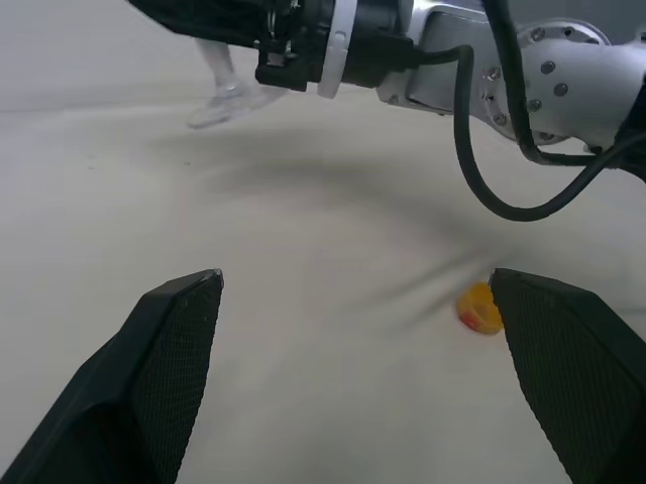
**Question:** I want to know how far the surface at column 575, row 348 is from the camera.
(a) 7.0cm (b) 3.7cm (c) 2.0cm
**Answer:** (a)

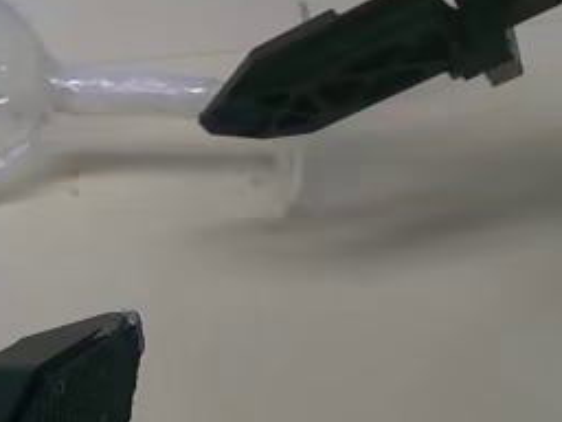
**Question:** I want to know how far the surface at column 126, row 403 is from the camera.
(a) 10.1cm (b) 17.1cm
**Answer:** (a)

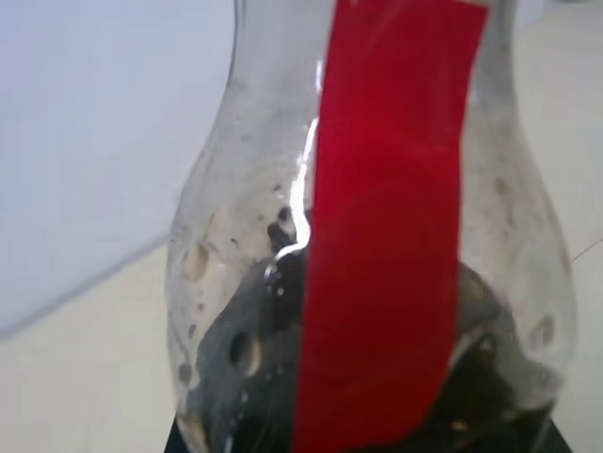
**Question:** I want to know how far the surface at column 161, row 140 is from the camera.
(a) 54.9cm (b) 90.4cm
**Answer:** (a)

